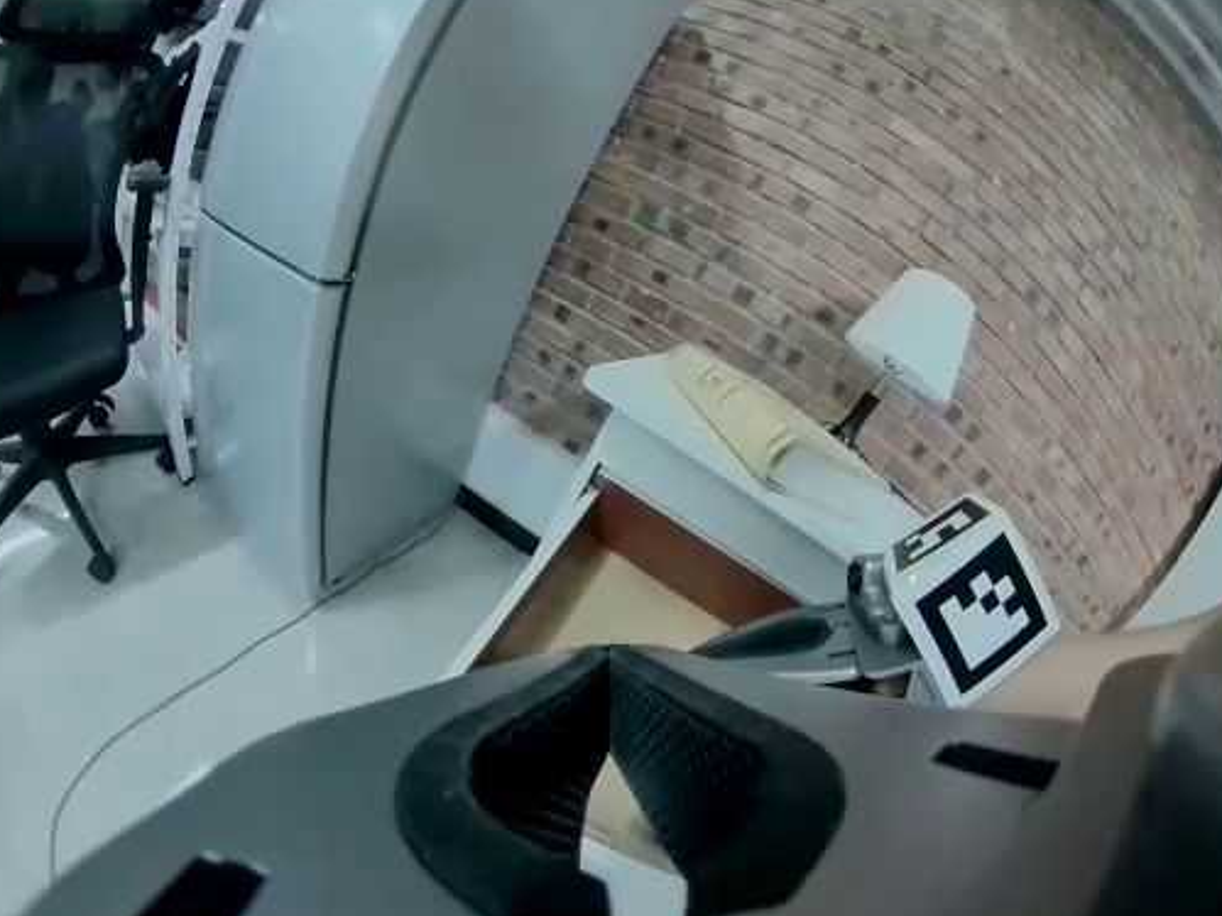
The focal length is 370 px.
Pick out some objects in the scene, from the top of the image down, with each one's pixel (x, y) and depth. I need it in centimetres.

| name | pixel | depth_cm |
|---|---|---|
| white table lamp | [917, 334] | 46.3 |
| white nightstand | [659, 532] | 41.7 |

